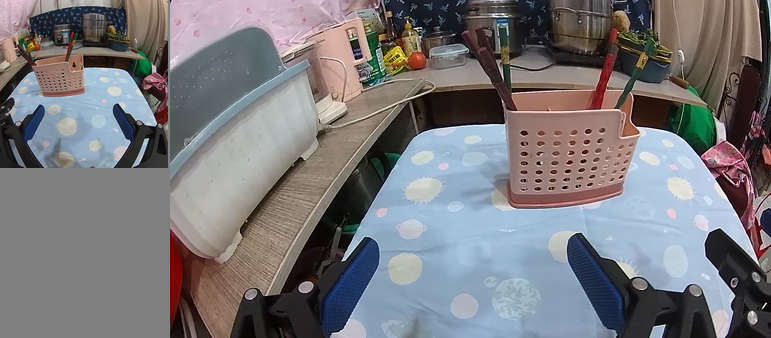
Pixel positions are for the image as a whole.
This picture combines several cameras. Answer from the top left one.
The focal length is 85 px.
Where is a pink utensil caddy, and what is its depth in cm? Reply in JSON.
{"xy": [59, 77], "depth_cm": 29.7}
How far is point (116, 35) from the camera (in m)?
0.649
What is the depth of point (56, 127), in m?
0.233
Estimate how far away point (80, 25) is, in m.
1.010
